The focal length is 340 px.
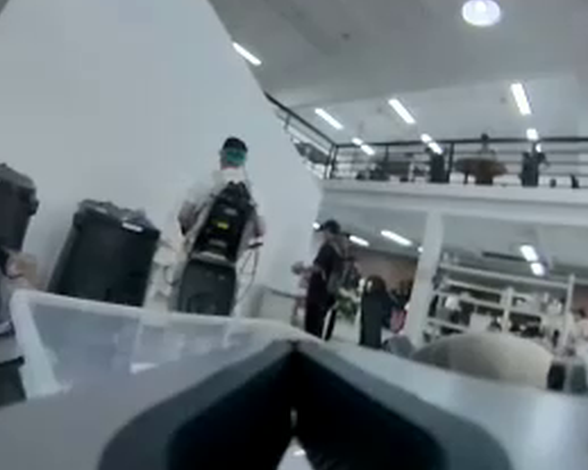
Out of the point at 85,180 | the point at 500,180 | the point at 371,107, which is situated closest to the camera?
the point at 85,180

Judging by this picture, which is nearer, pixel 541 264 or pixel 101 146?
pixel 101 146

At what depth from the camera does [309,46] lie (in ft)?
23.245

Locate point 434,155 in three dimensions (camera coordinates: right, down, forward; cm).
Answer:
(259.5, -140.0, 591.7)

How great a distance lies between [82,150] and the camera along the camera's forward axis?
2382 mm

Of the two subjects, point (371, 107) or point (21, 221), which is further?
point (371, 107)

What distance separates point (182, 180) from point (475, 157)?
16.225ft

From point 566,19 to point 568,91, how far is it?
1.818m

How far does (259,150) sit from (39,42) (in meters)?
2.426

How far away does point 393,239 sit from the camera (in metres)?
8.143

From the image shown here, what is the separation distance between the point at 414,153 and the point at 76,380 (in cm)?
658.8

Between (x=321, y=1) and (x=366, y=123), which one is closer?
(x=321, y=1)

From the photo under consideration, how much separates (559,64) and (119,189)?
755.8 cm

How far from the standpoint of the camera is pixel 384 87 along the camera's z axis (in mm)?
7103

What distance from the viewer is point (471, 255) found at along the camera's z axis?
6.958m

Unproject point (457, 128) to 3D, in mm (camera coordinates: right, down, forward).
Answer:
(4177, -2595, 7933)

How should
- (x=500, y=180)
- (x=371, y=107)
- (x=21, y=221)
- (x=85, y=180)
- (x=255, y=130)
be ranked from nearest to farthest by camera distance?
(x=21, y=221) < (x=85, y=180) < (x=255, y=130) < (x=500, y=180) < (x=371, y=107)

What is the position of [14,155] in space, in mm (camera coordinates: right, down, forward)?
(-2029, -502, 2019)

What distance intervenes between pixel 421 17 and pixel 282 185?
4610 millimetres

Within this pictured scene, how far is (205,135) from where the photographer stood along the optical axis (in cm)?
320.4

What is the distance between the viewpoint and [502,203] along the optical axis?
15.236 feet

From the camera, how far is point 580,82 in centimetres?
530.6

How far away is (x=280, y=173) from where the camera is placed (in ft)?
13.277
